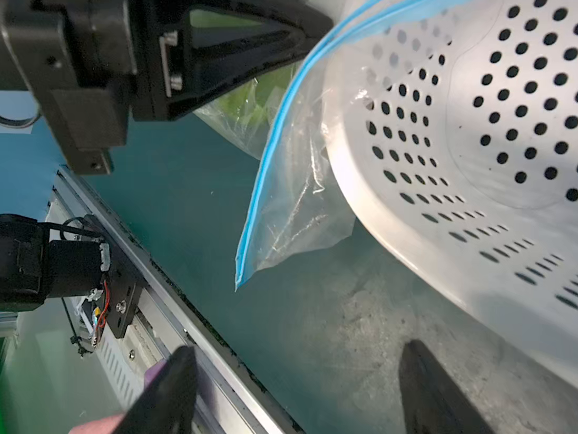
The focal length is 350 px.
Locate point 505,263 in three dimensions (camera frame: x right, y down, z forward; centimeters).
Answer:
(7.4, 1.4, 12.6)

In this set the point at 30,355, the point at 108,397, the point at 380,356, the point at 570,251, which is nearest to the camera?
the point at 570,251

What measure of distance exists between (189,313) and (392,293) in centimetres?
21.1

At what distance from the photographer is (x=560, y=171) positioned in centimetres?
16.6

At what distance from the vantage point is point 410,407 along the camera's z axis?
0.315 ft

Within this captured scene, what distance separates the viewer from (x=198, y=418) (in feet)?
1.064

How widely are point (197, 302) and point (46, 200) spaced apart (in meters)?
0.536

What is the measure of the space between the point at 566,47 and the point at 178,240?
34.6 centimetres

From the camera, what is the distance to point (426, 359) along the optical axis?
0.090 metres

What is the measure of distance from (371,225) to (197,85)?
9.3cm

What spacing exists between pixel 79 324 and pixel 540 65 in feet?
1.905

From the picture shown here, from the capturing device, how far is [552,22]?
0.168 meters

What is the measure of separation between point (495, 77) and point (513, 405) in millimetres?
151

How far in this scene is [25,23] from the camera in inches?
3.73

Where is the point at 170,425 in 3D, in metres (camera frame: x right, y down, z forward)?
(-0.026, 0.041, 0.084)

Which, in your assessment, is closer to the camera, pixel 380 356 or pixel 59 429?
pixel 380 356

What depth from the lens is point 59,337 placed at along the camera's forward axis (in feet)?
1.822

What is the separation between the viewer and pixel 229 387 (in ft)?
0.999

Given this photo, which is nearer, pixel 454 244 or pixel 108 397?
pixel 454 244

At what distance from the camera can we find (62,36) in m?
0.098

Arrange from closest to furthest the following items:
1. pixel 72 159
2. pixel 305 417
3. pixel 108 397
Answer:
pixel 72 159, pixel 305 417, pixel 108 397

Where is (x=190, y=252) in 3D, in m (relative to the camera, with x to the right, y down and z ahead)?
(-0.100, 0.031, 0.364)

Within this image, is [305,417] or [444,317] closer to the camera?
[444,317]
